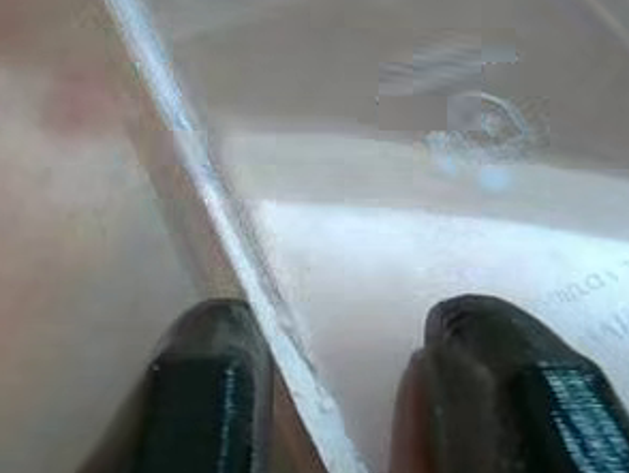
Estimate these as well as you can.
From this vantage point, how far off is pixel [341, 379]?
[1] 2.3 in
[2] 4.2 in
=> 2
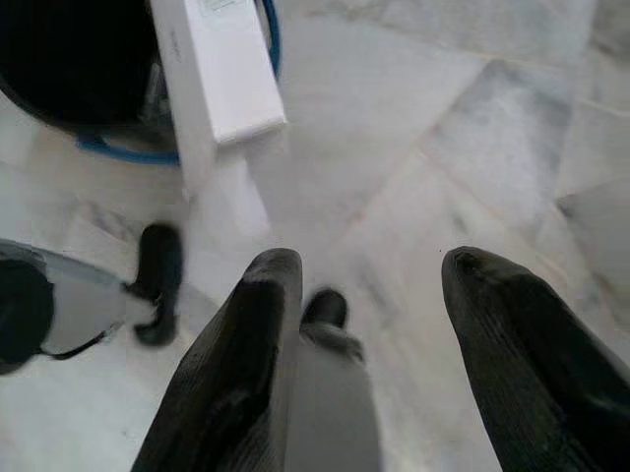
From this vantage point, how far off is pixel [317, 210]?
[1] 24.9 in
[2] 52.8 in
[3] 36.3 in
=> 1
